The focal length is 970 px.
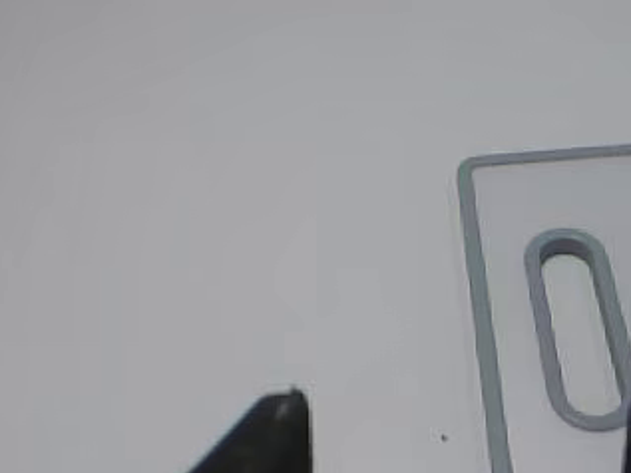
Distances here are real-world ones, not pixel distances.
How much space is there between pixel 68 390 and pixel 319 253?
0.133 m

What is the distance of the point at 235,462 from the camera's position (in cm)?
10.2

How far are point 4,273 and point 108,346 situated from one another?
81 mm

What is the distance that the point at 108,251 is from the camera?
0.526 meters

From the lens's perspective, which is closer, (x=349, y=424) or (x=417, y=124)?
(x=349, y=424)

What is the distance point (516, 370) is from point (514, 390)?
0.035ft

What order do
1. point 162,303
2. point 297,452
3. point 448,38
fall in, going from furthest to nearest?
point 448,38, point 162,303, point 297,452

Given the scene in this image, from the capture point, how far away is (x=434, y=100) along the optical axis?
57.1 cm

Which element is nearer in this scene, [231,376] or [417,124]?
[231,376]

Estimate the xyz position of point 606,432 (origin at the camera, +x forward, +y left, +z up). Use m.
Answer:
(0.404, -0.122, -0.083)

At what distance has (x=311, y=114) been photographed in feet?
1.897

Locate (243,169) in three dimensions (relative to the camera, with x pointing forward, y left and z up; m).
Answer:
(0.553, 0.039, 0.037)

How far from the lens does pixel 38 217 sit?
0.551m

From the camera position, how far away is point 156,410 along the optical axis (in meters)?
0.455

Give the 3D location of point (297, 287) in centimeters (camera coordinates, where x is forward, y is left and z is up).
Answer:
(48.9, 0.9, -2.5)

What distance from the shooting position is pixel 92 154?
581 millimetres

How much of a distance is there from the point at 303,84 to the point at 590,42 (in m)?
0.179

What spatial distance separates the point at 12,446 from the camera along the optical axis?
454mm

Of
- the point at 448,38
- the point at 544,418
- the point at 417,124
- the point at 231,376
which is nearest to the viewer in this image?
the point at 544,418

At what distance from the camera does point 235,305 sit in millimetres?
489

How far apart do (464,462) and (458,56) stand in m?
0.278

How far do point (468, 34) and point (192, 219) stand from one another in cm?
21.5

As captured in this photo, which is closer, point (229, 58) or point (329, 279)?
point (329, 279)
